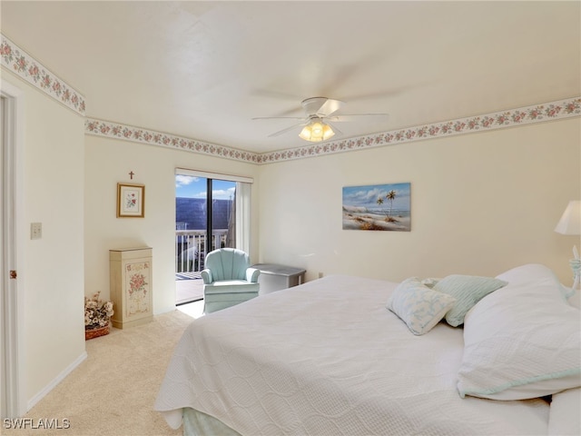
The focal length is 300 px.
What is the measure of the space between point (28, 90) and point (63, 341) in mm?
1944

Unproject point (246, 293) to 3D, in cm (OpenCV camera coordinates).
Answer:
(-57, 99, 390)

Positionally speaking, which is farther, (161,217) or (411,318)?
(161,217)

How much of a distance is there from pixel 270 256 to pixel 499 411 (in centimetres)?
434

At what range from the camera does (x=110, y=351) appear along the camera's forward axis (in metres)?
2.93

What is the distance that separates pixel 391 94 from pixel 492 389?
2384mm

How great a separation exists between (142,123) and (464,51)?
3358 mm

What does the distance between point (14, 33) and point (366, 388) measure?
278 cm

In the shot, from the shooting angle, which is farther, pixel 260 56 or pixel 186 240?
pixel 186 240

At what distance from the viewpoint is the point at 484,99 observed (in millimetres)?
2867

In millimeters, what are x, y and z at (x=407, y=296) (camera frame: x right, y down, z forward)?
(746, 502, 1917)

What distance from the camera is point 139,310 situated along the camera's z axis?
11.9 feet

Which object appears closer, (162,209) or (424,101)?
(424,101)

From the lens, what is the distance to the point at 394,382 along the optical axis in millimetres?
1193

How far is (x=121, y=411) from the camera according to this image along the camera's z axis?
6.63 ft

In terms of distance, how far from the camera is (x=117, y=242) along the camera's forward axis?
3641 millimetres

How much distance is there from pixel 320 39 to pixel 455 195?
2.50 meters

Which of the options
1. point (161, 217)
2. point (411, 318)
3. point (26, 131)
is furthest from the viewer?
point (161, 217)

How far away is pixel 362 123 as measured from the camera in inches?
140

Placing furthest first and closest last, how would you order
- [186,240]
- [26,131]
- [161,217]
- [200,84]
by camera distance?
1. [186,240]
2. [161,217]
3. [200,84]
4. [26,131]

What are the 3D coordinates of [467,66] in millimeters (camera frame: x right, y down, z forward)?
(1318, -1123, 2227)

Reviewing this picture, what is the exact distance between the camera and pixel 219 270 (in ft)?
13.8

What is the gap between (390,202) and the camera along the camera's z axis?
390 centimetres
